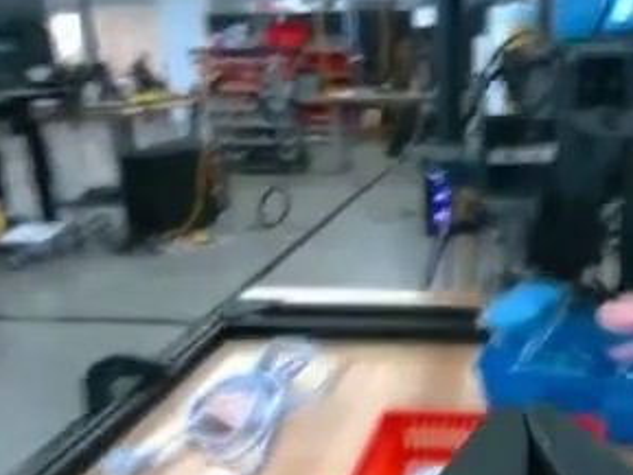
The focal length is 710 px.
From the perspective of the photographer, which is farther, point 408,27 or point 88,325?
point 408,27

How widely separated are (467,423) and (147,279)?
3563 millimetres

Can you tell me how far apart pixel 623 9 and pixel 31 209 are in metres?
4.075

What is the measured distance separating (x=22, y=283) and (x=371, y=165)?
7.411 feet

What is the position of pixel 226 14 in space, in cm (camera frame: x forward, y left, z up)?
(497.2, 54.8, 144.2)

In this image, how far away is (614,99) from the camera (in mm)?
504

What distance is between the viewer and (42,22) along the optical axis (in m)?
4.105

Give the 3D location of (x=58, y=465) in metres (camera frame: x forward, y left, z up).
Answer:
(0.546, 0.184, -0.167)

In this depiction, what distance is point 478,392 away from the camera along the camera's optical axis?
616mm

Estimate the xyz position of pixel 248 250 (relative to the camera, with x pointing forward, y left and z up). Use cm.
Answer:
(422.9, 36.7, -8.3)

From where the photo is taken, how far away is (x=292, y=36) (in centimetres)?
494.9

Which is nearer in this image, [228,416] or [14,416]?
[228,416]

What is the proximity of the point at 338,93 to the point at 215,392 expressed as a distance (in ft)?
14.800

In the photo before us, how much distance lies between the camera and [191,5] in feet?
16.351

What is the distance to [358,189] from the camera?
4904 mm

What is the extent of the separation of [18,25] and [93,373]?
375.6cm

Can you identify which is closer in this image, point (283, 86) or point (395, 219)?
point (395, 219)

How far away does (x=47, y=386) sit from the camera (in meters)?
2.743

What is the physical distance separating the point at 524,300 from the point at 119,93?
4866 mm

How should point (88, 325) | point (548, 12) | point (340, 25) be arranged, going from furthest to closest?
point (340, 25) > point (88, 325) > point (548, 12)

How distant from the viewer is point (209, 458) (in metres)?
0.556

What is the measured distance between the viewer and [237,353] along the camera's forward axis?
74.5 cm

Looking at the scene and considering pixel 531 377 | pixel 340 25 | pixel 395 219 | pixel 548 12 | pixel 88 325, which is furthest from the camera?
pixel 340 25
